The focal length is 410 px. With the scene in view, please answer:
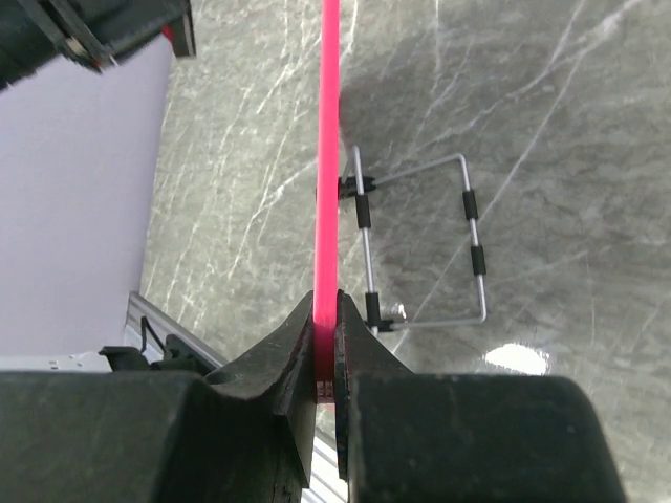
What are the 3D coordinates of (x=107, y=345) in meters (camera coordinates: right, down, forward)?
(-0.491, 0.199, 0.847)

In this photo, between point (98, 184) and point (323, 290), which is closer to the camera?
point (323, 290)

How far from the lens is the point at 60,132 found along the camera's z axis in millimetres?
699

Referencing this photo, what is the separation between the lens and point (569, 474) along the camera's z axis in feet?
0.094

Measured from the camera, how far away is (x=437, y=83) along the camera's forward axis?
0.395m

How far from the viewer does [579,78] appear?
0.313m

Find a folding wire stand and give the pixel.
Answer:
[469,226]

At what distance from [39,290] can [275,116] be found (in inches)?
21.73

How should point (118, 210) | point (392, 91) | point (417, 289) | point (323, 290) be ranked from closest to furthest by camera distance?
point (323, 290), point (417, 289), point (392, 91), point (118, 210)

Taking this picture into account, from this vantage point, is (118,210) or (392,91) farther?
(118,210)

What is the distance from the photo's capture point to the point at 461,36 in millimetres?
380

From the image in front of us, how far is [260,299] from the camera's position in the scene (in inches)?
22.27

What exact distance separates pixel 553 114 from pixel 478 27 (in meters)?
0.113

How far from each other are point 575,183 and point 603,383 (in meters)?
0.148

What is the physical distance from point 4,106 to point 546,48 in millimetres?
767

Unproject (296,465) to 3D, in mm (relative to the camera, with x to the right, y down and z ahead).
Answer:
(-9, 40, 75)

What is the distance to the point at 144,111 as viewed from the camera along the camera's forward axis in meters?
0.785

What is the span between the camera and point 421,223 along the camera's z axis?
400 mm
